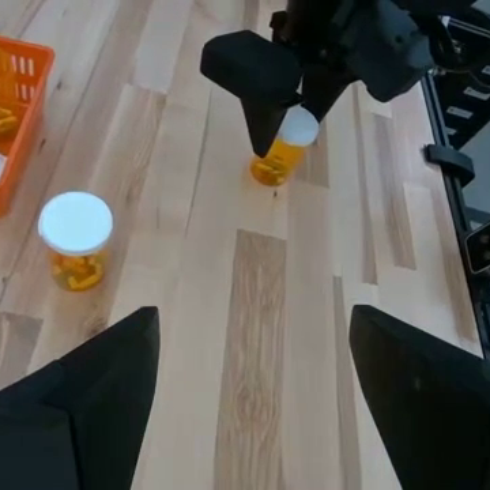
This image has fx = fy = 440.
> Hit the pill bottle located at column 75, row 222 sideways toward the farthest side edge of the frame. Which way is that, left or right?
right
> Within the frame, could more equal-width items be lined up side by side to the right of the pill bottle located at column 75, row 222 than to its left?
yes
